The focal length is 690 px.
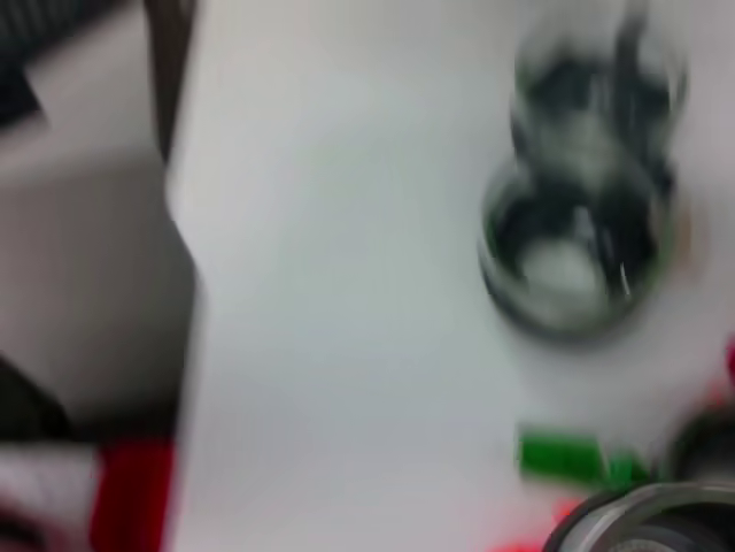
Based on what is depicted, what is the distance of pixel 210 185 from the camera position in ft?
1.200

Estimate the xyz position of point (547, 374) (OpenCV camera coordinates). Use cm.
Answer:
(7.6, 4.2, 30.7)

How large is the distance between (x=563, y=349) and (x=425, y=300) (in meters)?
0.066

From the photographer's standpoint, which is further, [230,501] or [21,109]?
[21,109]

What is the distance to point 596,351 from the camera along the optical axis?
309 mm

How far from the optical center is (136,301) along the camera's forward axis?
82.7 centimetres

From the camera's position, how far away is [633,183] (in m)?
0.305

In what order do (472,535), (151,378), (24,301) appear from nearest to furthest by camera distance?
(472,535) → (24,301) → (151,378)

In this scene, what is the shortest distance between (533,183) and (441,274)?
0.060 m

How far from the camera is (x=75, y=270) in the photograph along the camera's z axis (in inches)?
29.75

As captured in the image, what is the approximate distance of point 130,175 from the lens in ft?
2.120

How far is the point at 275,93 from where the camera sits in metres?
0.388

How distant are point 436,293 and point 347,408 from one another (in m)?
0.068

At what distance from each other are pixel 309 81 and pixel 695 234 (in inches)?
8.47

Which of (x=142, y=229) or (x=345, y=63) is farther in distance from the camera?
(x=142, y=229)

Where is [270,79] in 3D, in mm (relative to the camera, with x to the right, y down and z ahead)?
(-58, -112, 392)

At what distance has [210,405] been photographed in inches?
12.35

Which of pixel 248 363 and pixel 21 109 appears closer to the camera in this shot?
pixel 248 363

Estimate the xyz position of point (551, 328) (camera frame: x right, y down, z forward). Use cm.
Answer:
(7.8, 2.2, 30.5)

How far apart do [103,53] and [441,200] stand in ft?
1.541

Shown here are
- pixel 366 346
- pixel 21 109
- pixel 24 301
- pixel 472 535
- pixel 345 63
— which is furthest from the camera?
pixel 24 301

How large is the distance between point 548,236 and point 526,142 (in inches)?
1.86

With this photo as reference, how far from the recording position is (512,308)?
1.003ft
